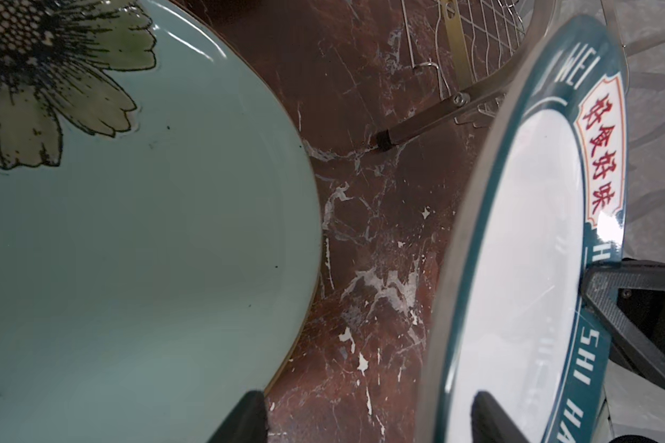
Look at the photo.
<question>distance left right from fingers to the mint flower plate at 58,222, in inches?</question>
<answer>Left by 4.8 in.</answer>
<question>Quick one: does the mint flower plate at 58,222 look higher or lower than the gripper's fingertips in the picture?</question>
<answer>Higher.</answer>
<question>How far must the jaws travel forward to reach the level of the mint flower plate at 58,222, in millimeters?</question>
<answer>63 mm.</answer>
